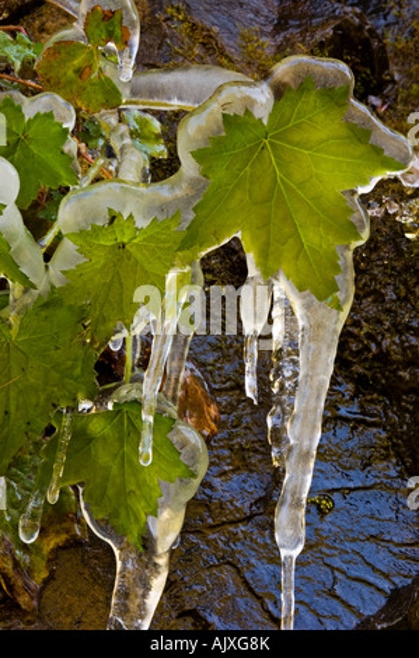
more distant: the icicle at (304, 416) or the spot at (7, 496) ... The spot at (7, 496)
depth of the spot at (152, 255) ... 38 cm
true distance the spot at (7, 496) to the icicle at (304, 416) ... 19 cm
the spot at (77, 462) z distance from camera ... 44 cm
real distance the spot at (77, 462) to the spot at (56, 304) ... 8 cm
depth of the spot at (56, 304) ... 40 cm
